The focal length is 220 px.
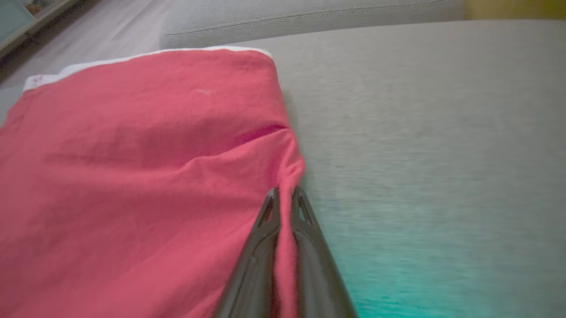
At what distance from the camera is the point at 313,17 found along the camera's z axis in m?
0.34

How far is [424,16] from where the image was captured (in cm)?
31.6

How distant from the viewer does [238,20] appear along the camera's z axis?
0.37 meters
